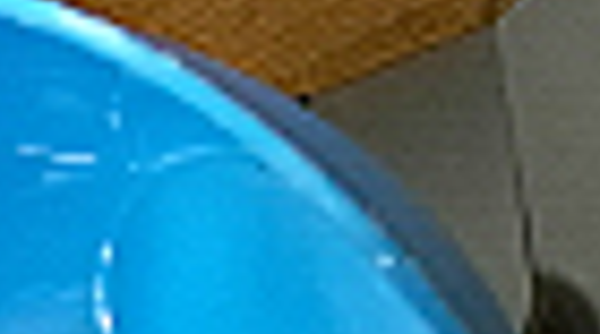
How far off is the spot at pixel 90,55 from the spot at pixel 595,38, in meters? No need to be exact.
They're about 0.40 m apart.
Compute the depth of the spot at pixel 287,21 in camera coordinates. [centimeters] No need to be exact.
That's 84 cm.
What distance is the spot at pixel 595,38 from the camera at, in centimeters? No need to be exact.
Somewhere near 46 cm.
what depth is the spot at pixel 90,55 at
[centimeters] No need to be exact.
I'd estimate 12 cm.
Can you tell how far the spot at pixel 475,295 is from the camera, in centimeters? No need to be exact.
Depth: 10 cm.
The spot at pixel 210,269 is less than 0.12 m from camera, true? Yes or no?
no
